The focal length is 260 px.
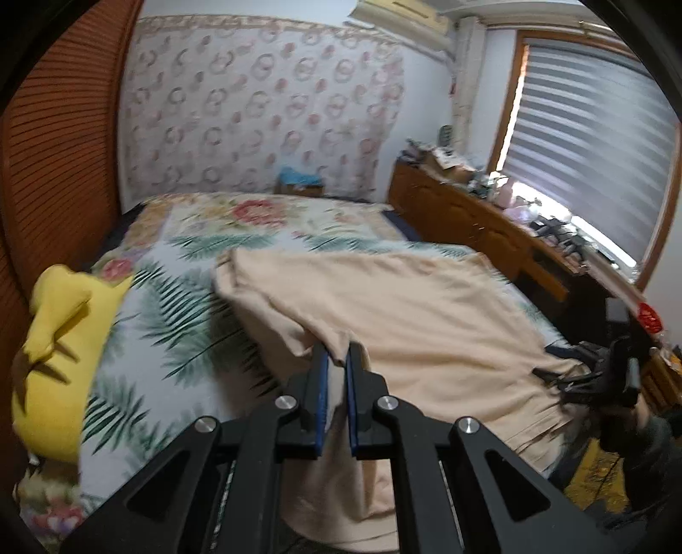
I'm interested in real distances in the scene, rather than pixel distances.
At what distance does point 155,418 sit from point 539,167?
2.218 m

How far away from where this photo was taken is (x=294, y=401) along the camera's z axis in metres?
0.076

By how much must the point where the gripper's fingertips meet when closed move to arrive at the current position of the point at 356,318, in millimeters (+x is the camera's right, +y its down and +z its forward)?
(20, 5, 162)

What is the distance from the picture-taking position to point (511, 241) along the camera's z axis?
1253 millimetres

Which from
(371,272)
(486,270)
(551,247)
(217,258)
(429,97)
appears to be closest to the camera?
(217,258)

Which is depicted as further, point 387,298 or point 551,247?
point 551,247

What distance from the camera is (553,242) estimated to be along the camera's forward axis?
3.751 ft

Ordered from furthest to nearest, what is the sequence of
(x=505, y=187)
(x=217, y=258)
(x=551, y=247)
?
(x=505, y=187) → (x=551, y=247) → (x=217, y=258)

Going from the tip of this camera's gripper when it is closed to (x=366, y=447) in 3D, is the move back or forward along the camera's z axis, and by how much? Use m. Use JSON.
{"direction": "back", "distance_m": 0.066}

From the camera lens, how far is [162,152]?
1.484 m

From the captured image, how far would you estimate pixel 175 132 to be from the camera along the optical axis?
1443 mm

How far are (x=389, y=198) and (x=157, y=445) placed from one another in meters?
2.533

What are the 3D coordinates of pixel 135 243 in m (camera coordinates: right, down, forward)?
(-0.709, -0.139, 0.710)

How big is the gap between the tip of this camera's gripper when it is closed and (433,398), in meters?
0.146

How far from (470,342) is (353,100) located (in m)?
2.139

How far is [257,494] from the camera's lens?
4.1cm

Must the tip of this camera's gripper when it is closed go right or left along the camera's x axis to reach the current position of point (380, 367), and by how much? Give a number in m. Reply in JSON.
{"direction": "right", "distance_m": 0.040}

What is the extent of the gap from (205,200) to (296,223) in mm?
518

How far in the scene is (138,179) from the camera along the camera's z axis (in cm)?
151.4

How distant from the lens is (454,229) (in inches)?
65.95

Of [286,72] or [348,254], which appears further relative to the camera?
[286,72]

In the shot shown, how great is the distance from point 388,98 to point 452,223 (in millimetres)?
1227

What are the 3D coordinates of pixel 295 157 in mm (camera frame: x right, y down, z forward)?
(-348, -1015, 1928)

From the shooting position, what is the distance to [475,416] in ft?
0.666

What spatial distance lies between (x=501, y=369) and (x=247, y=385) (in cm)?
28.5

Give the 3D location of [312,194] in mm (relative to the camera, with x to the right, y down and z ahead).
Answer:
(-195, -672, 1915)
